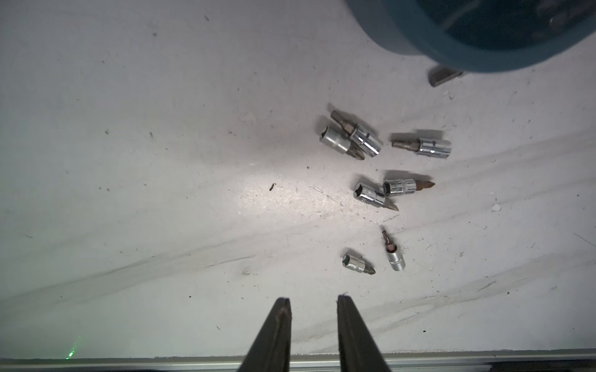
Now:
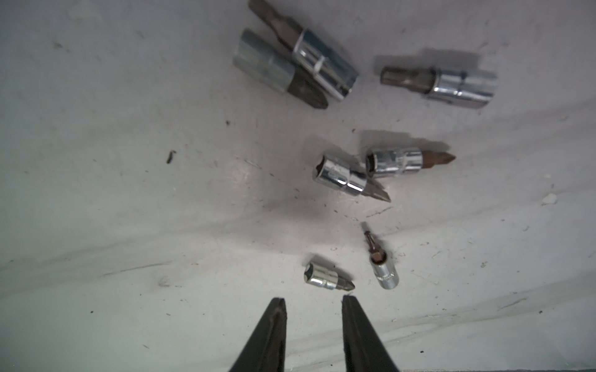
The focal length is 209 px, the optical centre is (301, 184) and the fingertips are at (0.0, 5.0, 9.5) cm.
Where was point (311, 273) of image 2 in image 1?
[348, 261]
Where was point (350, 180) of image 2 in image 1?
[375, 198]
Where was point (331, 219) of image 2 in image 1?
[361, 223]
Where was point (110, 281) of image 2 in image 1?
[210, 271]
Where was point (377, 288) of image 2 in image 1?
[390, 273]
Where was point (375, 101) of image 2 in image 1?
[388, 154]
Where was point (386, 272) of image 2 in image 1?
[397, 258]
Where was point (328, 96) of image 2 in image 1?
[366, 154]
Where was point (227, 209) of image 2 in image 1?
[298, 218]
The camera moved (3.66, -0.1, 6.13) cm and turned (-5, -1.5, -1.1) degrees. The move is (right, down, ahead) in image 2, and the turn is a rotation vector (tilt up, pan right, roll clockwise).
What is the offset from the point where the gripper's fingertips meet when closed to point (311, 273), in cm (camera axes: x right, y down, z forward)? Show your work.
Match in image 1: (348, 261)
Lens distortion: small
Without the rotation = (348, 261) rotated by (5, 1.5, 1.1) degrees = (351, 242)
Disparity in x = 351 - 311 = 40 px
Pixels from centre = 351 - 301 = 50 px
Depth = (focal length * move right - pixels from centre * move ahead) / disparity = (209 * 3.66 - 50 * 6.13) / 40 = (764.94 - 306.5) / 40 = 458.44 / 40 = 11.5 cm
Right of the camera ≈ 0.6 cm
Down from the camera ≈ 4.6 cm
From the fingertips = (right, down, depth) - fingertips = (0.6, 4.6, 11.5) - (0.0, 5.0, 9.5) = (0.6, -0.4, 2.0) cm
Between the fingers? no
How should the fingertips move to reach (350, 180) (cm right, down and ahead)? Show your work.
Match in image 1: (375, 198)
Lens distortion: small
Without the rotation = (375, 198) rotated by (5, 1.5, 1.1) degrees = (381, 181)
Disparity in x = 381 - 350 = 31 px
Pixels from centre = 381 - 301 = 80 px
Depth = (focal length * move right - pixels from centre * move ahead) / disparity = (209 * 3.66 - 80 * 6.13) / 31 = (764.94 - 490.4) / 31 = 274.54 / 31 = 8.9 cm
Right of the camera = (x - centre x) * depth / focal length = (350 - 301) * 8.9 / 209 = 2.1 cm
Down from the camera = (y - centre y) * depth / focal length = (180 - 184) * 8.9 / 209 = -0.2 cm
From the fingertips = (right, down, depth) - fingertips = (2.1, -0.2, 8.9) - (0.0, 5.0, 9.5) = (2.1, -5.2, -0.6) cm
Between the fingers? no
